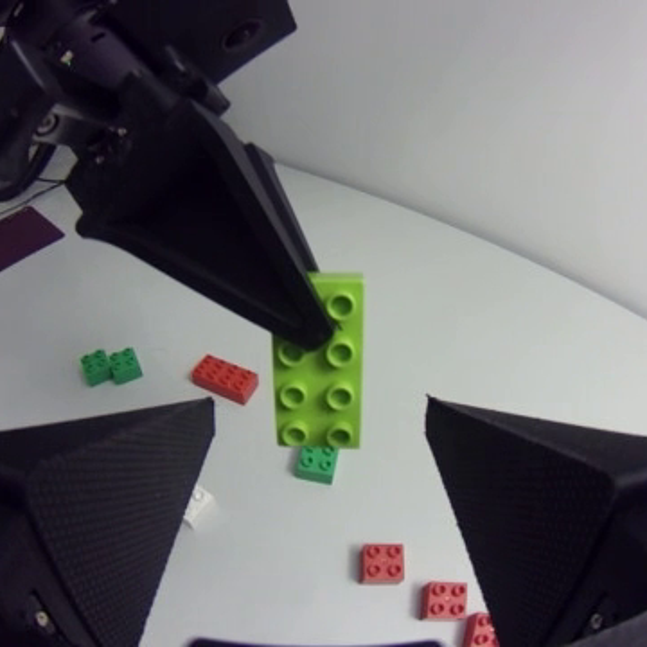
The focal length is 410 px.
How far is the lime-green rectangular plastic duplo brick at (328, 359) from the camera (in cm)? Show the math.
Physical span ~ 3.0 cm
Endpoints: (273, 358), (363, 360)
Span in the image = sqrt((363 - 273)**2 + (360 - 358)**2) = 90 px
Distance from the camera = focal length * physical span / span in the image = 410 * 3.0 / 90 = 13.7 cm
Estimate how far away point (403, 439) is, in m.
0.380
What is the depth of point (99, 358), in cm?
40.3
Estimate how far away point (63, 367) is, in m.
0.410
